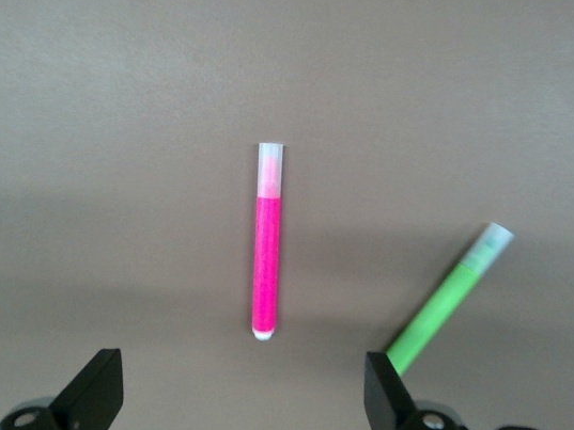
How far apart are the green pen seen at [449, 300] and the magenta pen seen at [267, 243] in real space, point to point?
12.8 cm
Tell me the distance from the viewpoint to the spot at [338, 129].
27.3 cm
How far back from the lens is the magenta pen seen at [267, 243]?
27.5 cm
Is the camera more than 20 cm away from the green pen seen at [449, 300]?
Yes
